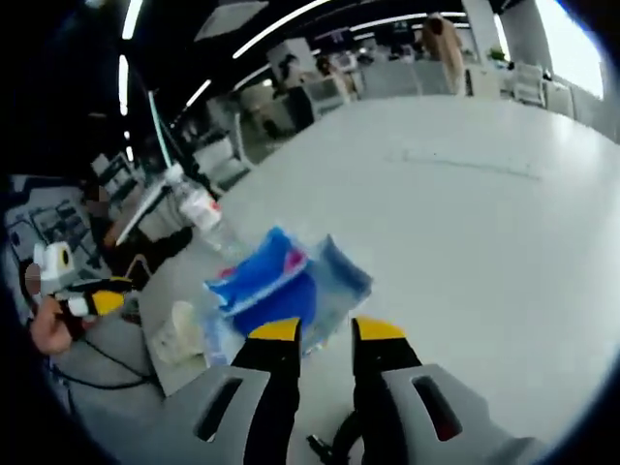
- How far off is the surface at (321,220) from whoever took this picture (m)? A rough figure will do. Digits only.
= 0.31
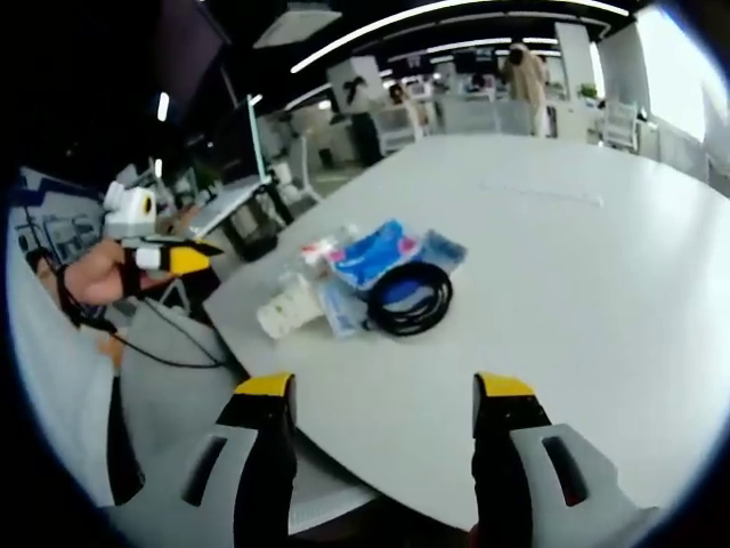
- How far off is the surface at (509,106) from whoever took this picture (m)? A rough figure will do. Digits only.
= 0.83
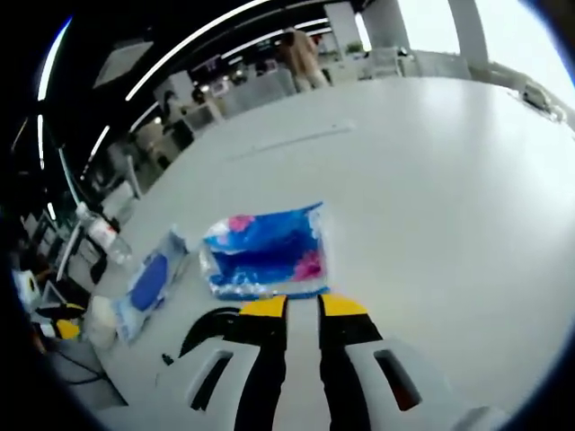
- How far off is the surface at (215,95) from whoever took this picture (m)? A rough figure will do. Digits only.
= 2.73
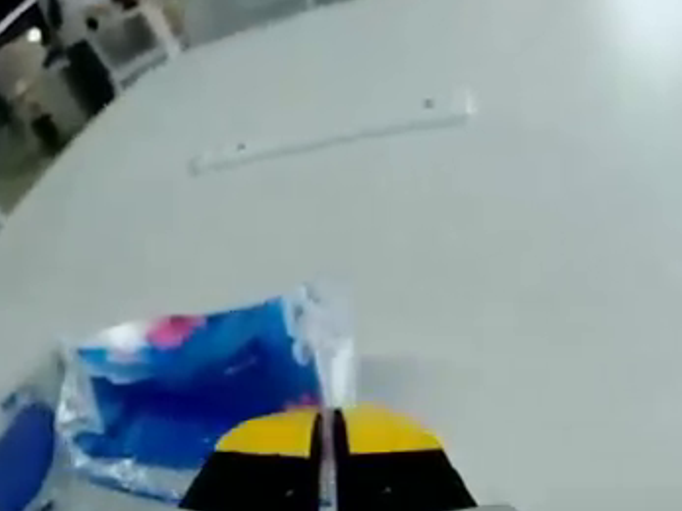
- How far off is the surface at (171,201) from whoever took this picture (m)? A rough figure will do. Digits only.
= 0.40
